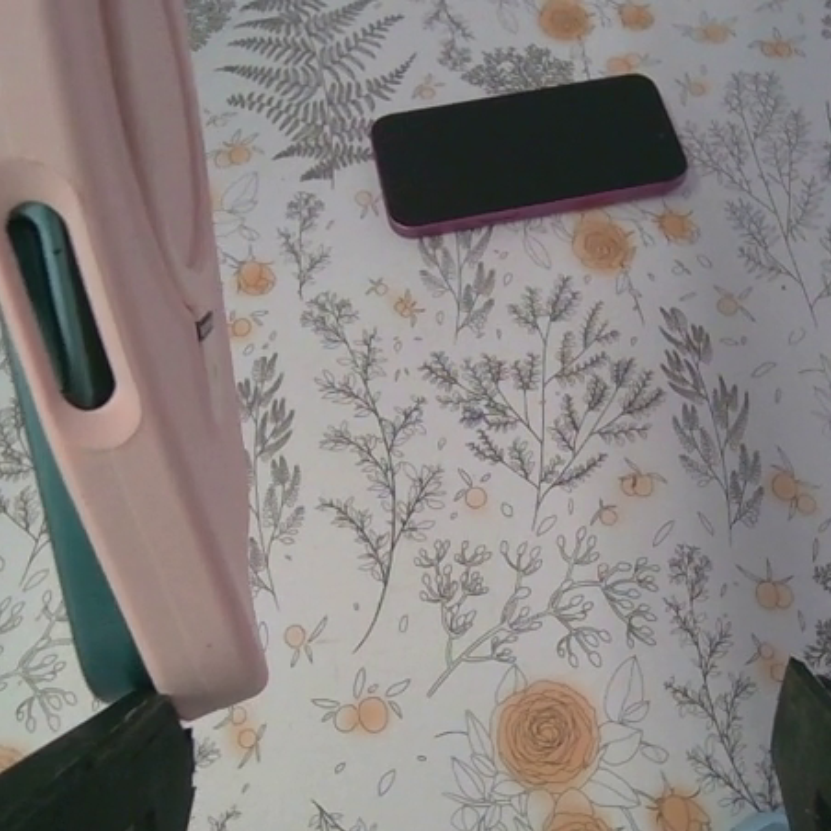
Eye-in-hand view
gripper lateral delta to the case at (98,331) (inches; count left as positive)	1.6
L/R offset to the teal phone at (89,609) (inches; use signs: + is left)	1.9
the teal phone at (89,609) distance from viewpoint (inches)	3.6
